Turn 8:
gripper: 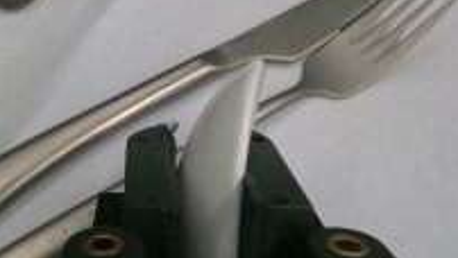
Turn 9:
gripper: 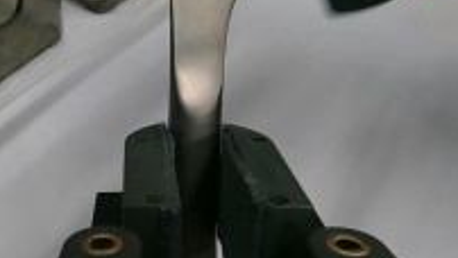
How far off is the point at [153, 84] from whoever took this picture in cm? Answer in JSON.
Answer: {"value_cm": 25.9}
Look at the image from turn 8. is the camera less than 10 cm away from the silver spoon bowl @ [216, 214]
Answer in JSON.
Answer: {"value": true}
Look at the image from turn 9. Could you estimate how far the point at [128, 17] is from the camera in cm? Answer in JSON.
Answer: {"value_cm": 29.8}
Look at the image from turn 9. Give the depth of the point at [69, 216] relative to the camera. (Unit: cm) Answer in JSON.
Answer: {"value_cm": 19.2}
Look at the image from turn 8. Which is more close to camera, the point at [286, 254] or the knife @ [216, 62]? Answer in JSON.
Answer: {"value": "point at [286, 254]"}
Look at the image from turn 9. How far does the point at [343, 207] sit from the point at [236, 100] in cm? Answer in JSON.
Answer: {"value_cm": 7.7}
